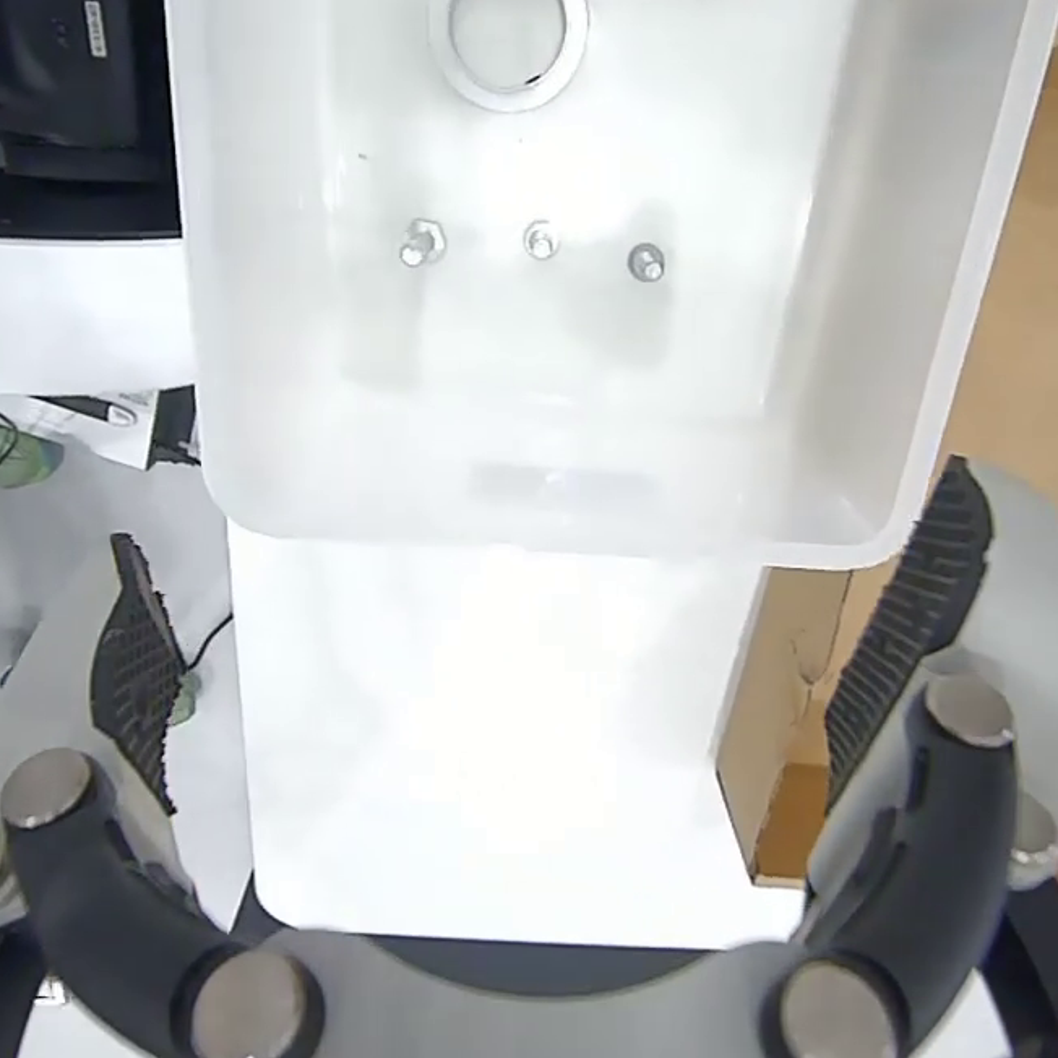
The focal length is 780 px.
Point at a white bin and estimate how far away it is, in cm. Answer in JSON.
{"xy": [804, 114], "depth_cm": 25.7}
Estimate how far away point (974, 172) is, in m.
0.183
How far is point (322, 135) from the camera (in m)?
0.262
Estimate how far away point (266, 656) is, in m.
0.356
